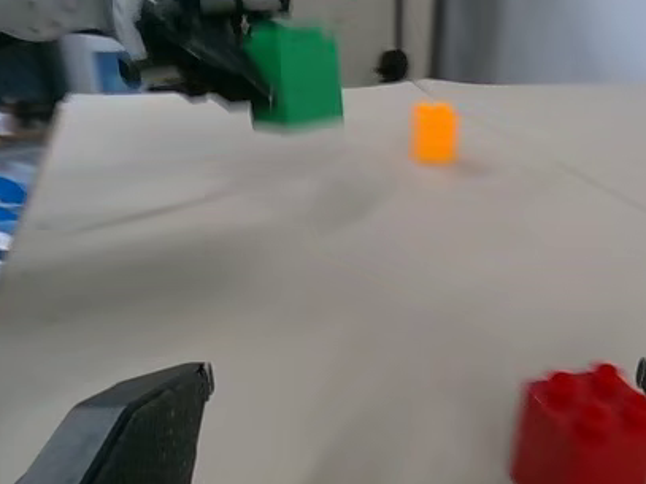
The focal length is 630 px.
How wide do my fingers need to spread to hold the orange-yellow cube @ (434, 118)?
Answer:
3 cm
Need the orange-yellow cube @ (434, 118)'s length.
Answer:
5 cm
